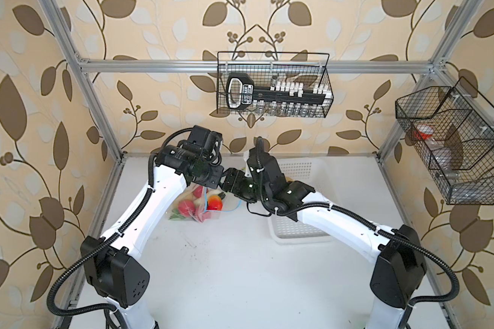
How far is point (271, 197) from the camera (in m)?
0.626
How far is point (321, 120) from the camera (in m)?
1.122
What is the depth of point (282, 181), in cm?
64.5
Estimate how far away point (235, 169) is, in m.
0.734
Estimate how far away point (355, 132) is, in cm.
116.5
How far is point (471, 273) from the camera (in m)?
0.803
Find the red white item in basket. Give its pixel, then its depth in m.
(423, 132), 0.819 m
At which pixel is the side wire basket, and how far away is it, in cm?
(452, 134), 82.0 cm
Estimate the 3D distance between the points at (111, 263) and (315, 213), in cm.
38.5
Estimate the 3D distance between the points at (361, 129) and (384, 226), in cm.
76.6
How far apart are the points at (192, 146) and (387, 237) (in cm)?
41.8
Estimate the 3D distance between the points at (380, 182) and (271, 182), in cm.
73.6
